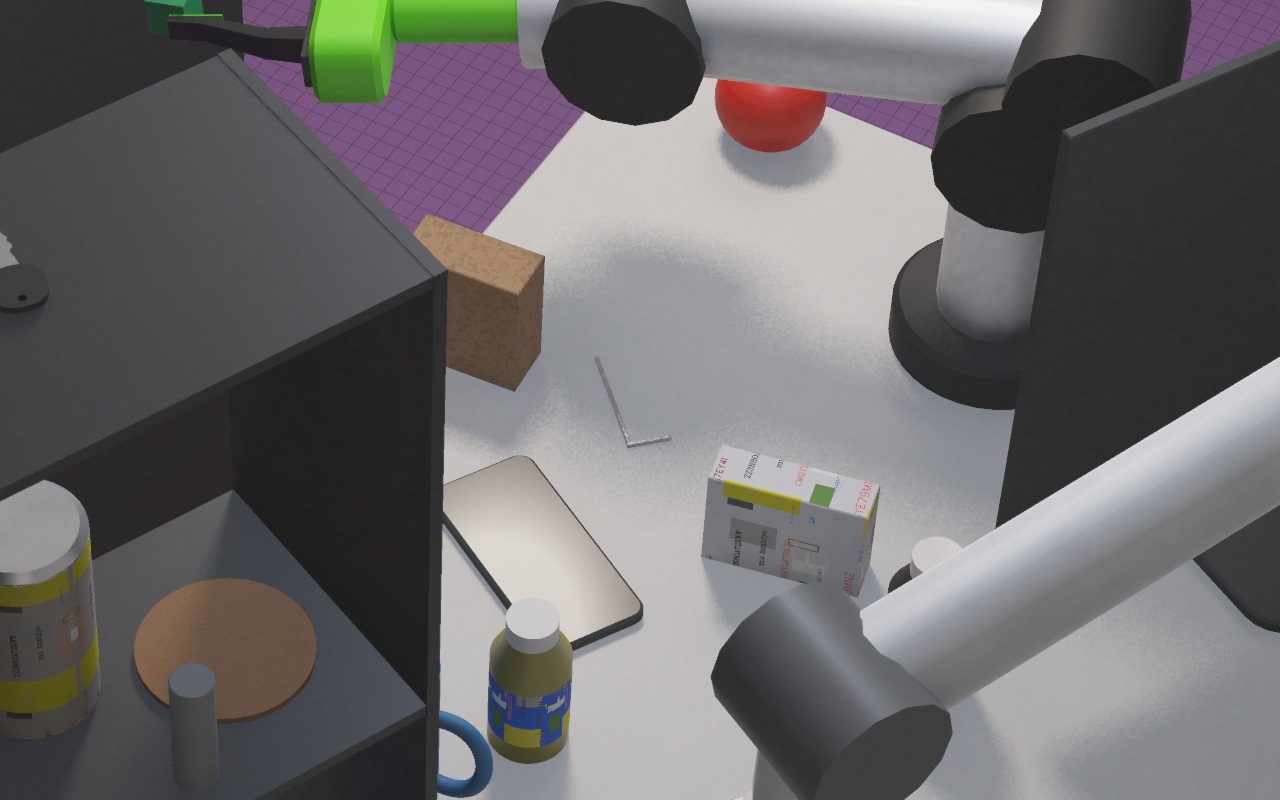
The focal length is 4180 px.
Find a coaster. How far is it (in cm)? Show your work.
Location: (231, 643)
Endpoints: (134, 651), (316, 651)
Size in the image = 316 - 134 = 182 px
True size ≈ 8.8 cm
Depth = focal length * true size / size in the image = 4180 * 8.8 / 182 = 202.1 cm
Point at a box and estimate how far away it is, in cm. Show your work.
Location: (789, 520)
Endpoints: (706, 499), (872, 542)
Size in the image = sqrt((872 - 706)^2 + (542 - 499)^2) = 171 px
True size ≈ 10.0 cm
Depth = focal length * true size / size in the image = 4180 * 10.0 / 171 = 244.4 cm
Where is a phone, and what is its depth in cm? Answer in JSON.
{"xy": [537, 549], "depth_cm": 246.8}
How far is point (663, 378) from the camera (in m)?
2.578
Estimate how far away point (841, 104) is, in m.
4.138
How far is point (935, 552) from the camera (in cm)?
235.0
